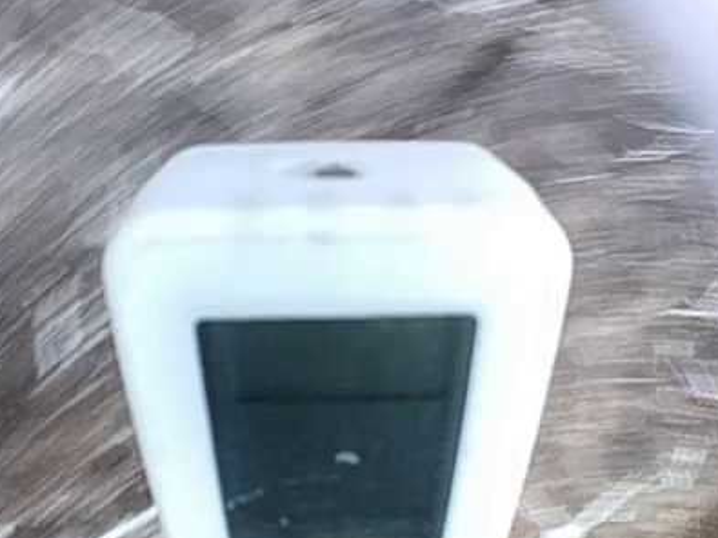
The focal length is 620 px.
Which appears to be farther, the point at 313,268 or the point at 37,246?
the point at 37,246

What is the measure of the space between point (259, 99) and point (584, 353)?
320 millimetres

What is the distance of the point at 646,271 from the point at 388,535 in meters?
0.556

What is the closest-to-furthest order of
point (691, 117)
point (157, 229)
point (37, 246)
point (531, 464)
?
point (157, 229), point (37, 246), point (531, 464), point (691, 117)

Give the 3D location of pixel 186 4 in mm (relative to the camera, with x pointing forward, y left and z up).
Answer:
(471, 140, 220)

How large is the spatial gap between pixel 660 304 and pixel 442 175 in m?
0.552

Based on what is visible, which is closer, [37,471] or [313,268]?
[313,268]

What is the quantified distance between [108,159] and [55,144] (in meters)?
0.037

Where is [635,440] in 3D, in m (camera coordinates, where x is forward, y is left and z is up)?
(0.456, -0.223, -0.136)

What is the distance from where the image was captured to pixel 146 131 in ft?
1.321

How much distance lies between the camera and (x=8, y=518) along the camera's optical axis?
26.5 centimetres

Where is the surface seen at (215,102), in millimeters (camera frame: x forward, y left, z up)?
(436, 104, 122)

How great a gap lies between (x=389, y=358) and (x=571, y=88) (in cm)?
65.3

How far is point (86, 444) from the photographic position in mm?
300

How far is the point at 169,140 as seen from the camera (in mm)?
406

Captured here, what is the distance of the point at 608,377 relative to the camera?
18.64 inches

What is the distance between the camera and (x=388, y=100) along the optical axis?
1.672 feet

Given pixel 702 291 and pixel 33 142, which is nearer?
pixel 33 142

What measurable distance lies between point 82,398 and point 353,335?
0.981ft

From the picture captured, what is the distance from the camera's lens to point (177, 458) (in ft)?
0.204

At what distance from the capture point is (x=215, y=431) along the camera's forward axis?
0.201 ft

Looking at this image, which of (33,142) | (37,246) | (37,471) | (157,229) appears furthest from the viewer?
(33,142)

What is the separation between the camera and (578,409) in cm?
44.6
